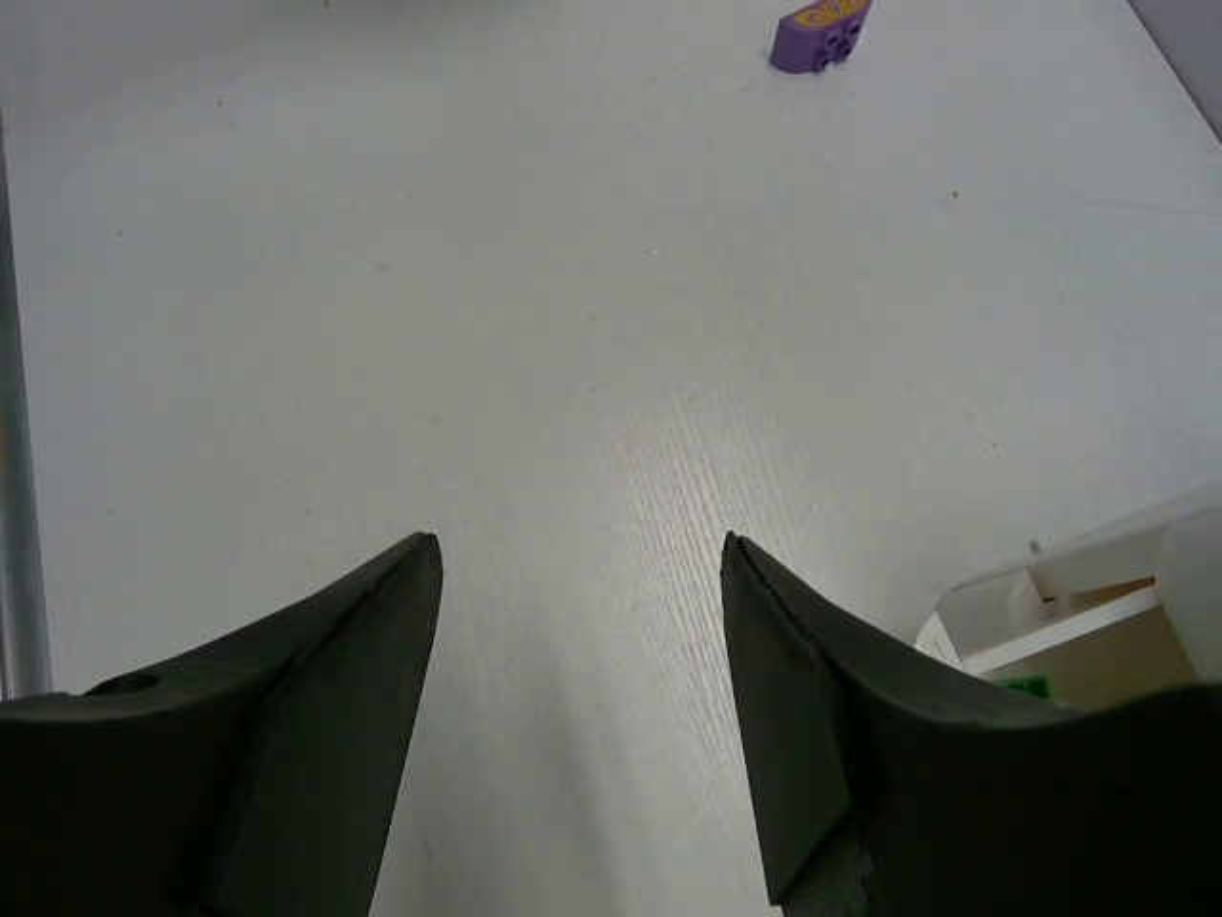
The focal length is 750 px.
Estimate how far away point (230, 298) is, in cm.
41.6
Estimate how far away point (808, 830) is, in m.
0.089
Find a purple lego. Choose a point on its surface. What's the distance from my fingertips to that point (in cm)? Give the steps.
Where the fingertips would meet: at (579, 553), depth ≈ 14.9 cm
Purple lego: at (816, 37), depth ≈ 43.3 cm
Forward = object depth - fingertip depth = 43.3 - 14.9 = 28.4 cm
Right of the fingertips ≈ 12.6 cm
Down from the fingertips ≈ -26.9 cm
Total distance = √(forward² + right² + down²) = √(28.4² + 12.6² + (-26.9)²) = 41.1 cm
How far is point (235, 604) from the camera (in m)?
0.367
